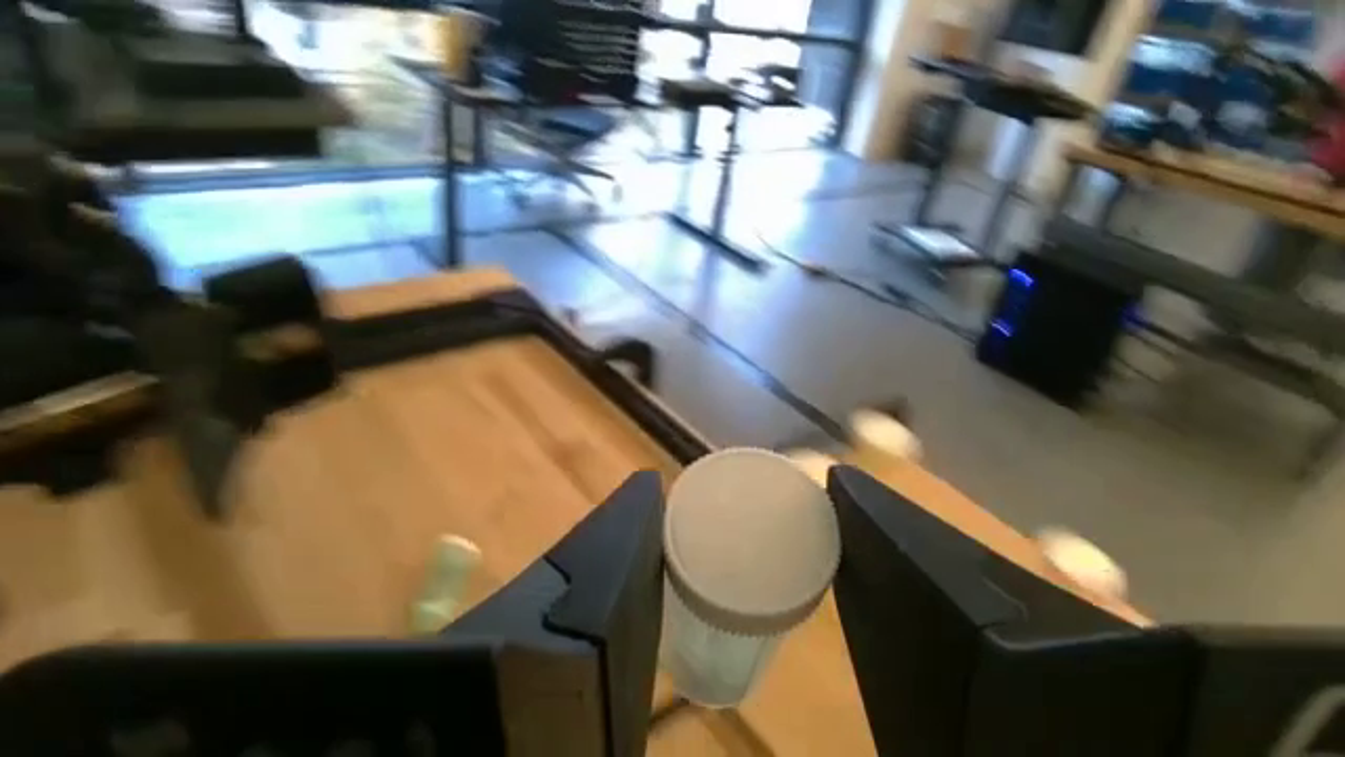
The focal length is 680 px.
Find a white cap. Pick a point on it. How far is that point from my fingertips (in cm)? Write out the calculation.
Where the fingertips would meet: at (752, 494), depth: about 10.9 cm
White cap: at (749, 522), depth: about 9.5 cm
Forward = object depth - fingertip depth = 9.5 - 10.9 = -1.4 cm
Right of the fingertips: about -0.2 cm
Down from the fingertips: about 0.2 cm
Straight-line distance = sqrt(forward^2 + right^2 + down^2) = sqrt((-1.4)^2 + (-0.2)^2 + 0.2^2) = 1.4 cm
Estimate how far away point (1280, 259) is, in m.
2.689
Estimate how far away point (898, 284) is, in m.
3.288
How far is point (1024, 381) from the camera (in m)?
2.658
